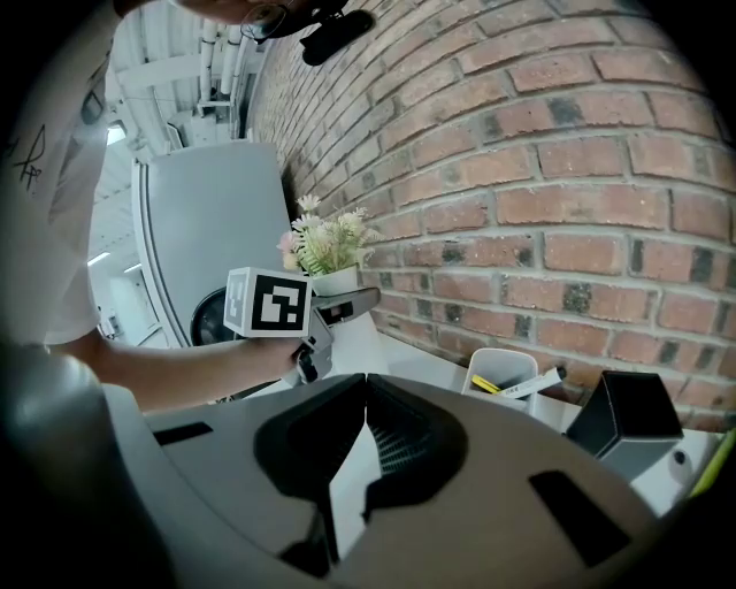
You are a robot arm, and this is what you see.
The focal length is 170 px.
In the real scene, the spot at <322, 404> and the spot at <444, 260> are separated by 28.4 cm, point to point.
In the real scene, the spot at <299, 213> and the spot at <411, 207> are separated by 57.5 cm, point to point.
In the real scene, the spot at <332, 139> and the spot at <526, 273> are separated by 53.2 cm, point to point.
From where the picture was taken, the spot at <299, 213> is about 68.8 cm away.
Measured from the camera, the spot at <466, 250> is 24.9 cm away.
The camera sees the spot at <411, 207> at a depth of 29.8 cm.
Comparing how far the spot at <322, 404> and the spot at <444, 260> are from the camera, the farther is the spot at <444, 260>.
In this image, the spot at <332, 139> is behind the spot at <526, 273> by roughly 18.7 cm.
